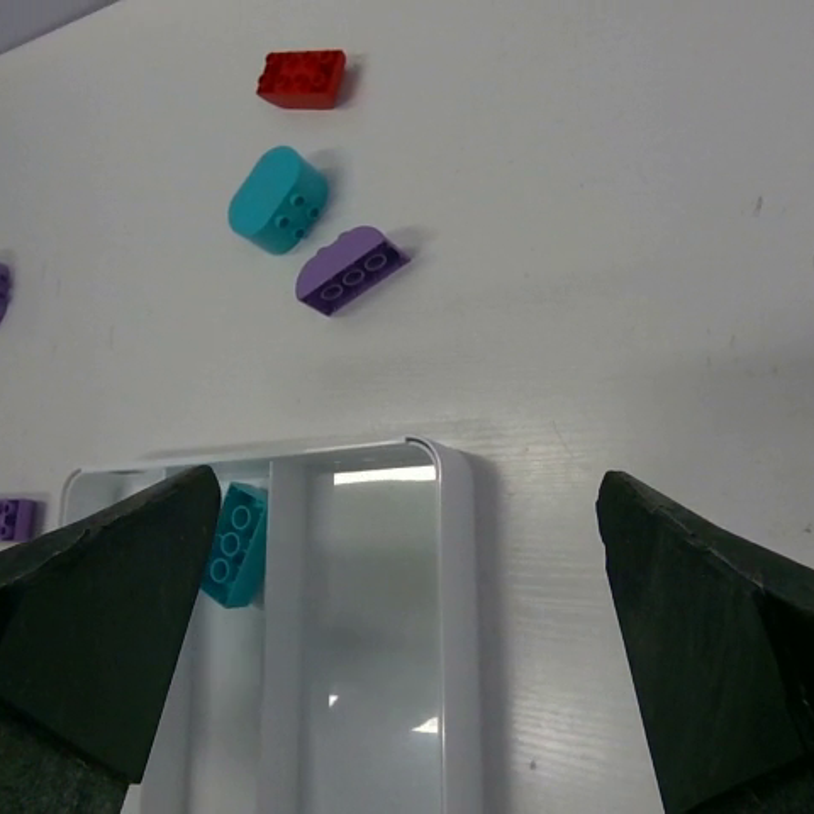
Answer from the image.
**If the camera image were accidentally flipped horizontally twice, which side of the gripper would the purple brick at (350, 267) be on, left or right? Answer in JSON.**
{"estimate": "left"}

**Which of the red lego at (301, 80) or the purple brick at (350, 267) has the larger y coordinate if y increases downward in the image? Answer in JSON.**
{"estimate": "the purple brick"}

